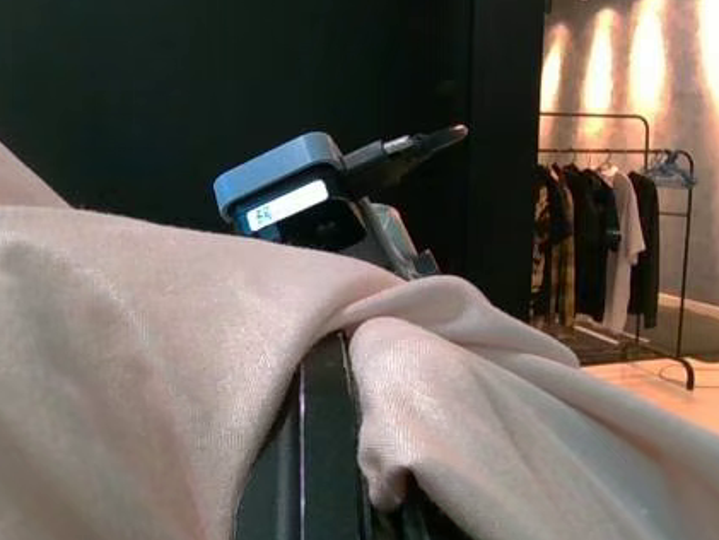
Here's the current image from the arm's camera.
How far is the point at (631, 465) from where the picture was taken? 0.111 m
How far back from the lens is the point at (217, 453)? 0.081 m
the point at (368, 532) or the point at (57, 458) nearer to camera The point at (368, 532)
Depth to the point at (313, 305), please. 0.095 m
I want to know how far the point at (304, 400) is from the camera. 0.076 m
